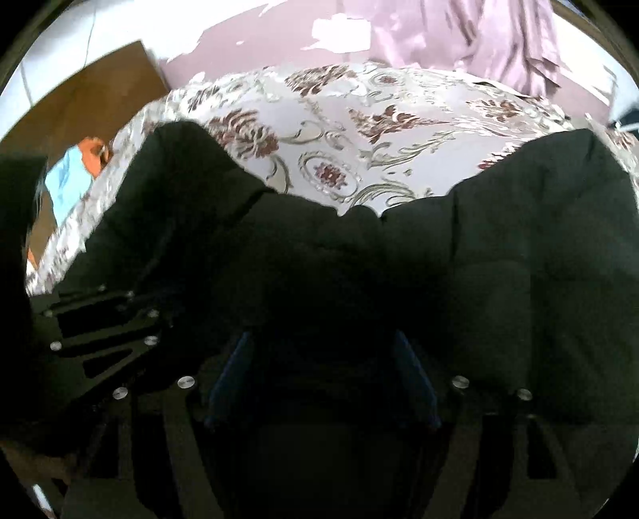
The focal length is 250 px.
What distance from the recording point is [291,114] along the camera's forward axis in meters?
0.32

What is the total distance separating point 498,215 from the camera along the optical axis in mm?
100

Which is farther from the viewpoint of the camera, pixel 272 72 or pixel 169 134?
pixel 272 72

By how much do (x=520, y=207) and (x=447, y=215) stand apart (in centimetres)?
4.3

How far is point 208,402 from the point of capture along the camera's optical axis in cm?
6.4

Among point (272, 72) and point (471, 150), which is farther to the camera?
point (272, 72)

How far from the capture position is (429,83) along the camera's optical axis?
1.353ft

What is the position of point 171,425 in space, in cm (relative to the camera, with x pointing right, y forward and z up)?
(-4.2, 4.9, -4.4)

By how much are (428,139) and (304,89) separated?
416mm

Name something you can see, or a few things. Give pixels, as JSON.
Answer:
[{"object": "brown wooden panel", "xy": [80, 91]}]

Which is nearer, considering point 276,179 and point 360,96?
point 276,179

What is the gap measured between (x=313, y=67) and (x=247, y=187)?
590 mm

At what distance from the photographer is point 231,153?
277 millimetres

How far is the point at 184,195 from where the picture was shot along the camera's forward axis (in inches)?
6.36

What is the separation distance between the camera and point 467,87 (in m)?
0.41

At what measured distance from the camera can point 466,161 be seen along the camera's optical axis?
0.20 metres

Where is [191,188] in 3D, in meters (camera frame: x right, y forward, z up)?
(-0.101, 0.163, 0.063)

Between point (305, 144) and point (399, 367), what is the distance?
0.28 metres
